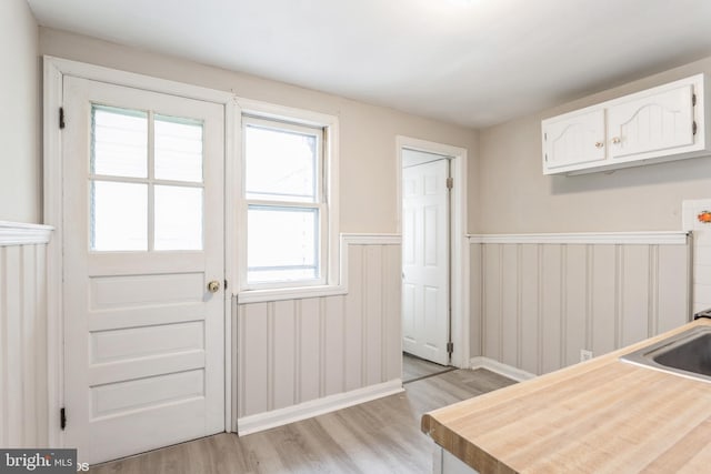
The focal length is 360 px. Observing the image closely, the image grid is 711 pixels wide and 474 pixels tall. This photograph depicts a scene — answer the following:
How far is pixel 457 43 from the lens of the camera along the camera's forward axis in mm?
1933

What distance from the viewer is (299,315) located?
2.44 metres

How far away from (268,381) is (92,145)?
1.70 meters

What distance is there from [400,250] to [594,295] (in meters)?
1.45

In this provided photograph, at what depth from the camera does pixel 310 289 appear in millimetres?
2482

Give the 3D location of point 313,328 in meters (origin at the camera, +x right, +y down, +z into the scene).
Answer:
(-0.29, 0.64, 2.49)

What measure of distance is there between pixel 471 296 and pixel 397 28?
2421mm

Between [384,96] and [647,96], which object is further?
[384,96]

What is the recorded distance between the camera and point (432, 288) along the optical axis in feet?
11.7

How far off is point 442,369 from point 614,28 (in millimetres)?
2820

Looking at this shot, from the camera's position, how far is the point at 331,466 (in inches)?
75.6

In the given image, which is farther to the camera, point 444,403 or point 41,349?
point 444,403

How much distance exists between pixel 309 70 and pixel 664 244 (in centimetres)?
249

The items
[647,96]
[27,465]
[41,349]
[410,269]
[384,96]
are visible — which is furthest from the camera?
[410,269]

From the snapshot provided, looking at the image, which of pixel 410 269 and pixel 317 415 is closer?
pixel 317 415

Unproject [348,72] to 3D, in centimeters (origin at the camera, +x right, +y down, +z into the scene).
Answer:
(-5, -105, 227)

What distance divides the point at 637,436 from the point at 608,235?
7.55 ft

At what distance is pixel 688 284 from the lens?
2.15 meters

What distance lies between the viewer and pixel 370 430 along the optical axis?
2.28 metres

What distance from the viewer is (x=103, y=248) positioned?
1907 millimetres

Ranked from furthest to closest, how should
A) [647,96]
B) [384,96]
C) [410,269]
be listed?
[410,269], [384,96], [647,96]

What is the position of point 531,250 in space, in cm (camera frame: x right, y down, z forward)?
(148, 11, 299)

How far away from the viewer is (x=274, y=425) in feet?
7.56
